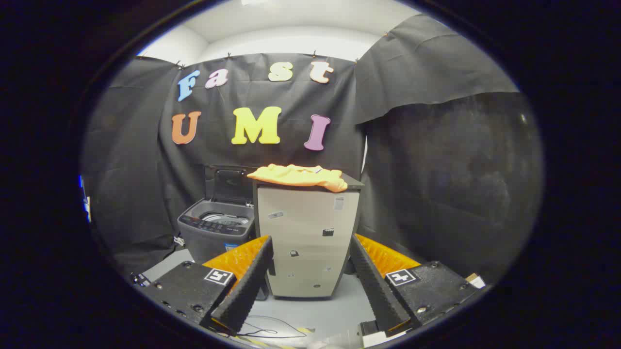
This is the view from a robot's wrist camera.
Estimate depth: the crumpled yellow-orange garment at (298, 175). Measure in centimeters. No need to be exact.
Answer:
Approx. 57 cm
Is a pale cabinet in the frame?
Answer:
Yep
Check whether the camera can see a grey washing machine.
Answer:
Yep
